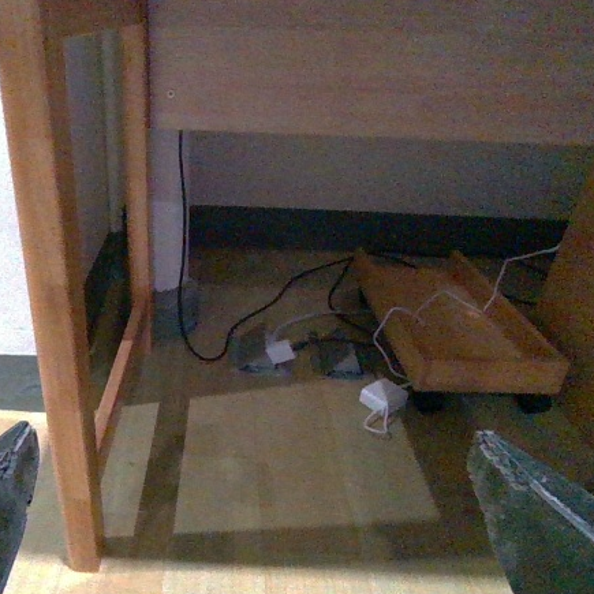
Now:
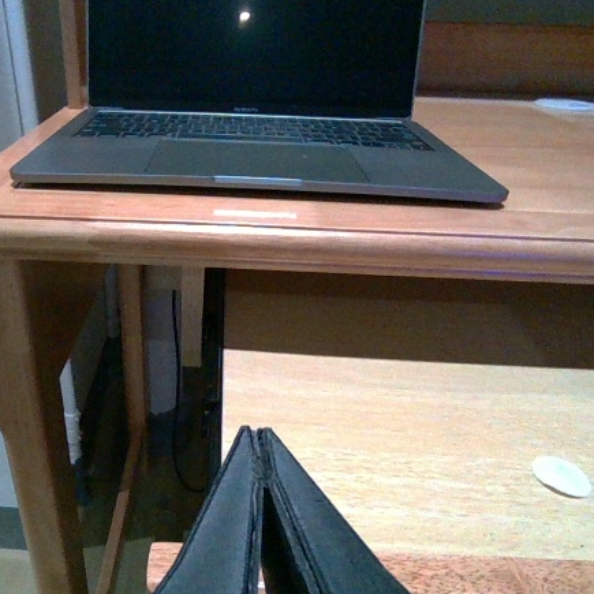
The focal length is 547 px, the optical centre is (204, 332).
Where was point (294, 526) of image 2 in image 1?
on the gripper
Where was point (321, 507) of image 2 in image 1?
on the gripper
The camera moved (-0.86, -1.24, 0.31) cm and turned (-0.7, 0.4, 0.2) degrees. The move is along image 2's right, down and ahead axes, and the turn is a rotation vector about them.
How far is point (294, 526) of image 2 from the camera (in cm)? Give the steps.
Match in image 1: it moves with the camera, so can't triangulate
Depth by eye ≈ 7.4 cm
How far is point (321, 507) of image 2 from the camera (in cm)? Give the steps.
Match in image 1: it moves with the camera, so can't triangulate
Depth by eye ≈ 7.8 cm
